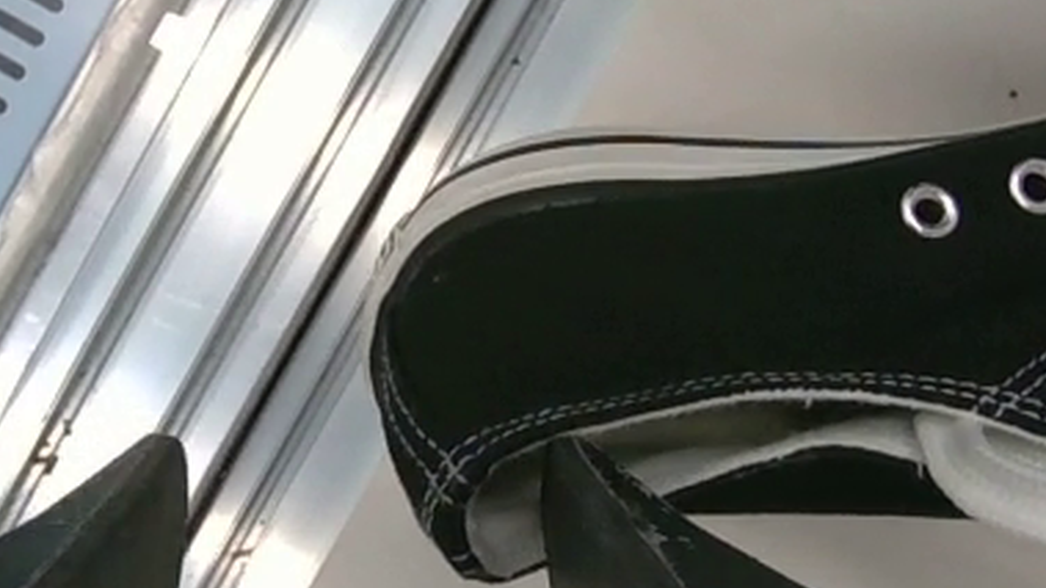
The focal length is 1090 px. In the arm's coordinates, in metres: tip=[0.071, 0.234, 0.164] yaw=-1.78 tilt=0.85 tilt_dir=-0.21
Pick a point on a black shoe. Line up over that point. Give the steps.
Black shoe: at (1000, 324)
Spot straight below the gripper: (366, 378)
Offset right in the picture ≈ 0.088 m
Offset up in the picture ≈ 0.021 m
Picture right, in the arm's axes = (cos(yaw), sin(yaw)) = (cos(-1.78), sin(-1.78)) = (-0.208, -0.978)
Picture up, in the arm's axes = (-sin(yaw), cos(yaw)) = (0.978, -0.208)
Move = offset right · picture right + offset up · picture up = 0.088 · (-0.208, -0.978) + 0.021 · (0.978, -0.208) = (0.002, -0.090) m
Goal = tip + move = (0.071, 0.234) + (0.002, -0.090) = (0.073, 0.144) m
Distance to move = √(0.002² + (-0.090)²) = 0.090 m
Lined up before the move (within 0.02 m)? 0.090 ≥ 0.02, so no
